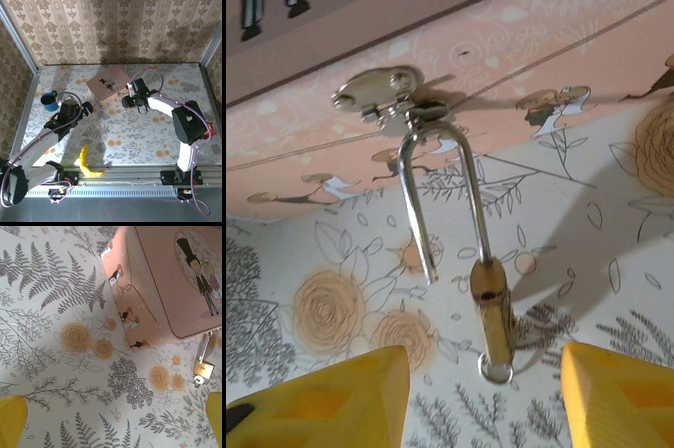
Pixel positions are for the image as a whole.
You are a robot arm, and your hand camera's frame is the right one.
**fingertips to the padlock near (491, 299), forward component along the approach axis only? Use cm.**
Approx. 2.5 centimetres

